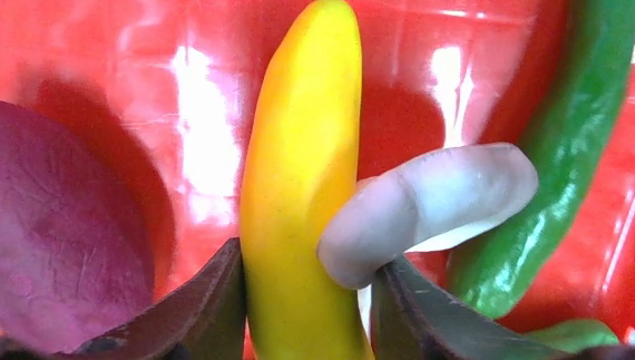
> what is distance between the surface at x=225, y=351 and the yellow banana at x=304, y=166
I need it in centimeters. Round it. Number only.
5
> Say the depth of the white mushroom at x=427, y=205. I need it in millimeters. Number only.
119
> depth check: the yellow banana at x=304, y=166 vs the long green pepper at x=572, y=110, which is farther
long green pepper
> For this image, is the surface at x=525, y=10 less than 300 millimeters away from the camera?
yes
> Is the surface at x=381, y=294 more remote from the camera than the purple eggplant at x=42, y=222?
no
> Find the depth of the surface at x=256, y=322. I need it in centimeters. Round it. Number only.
12
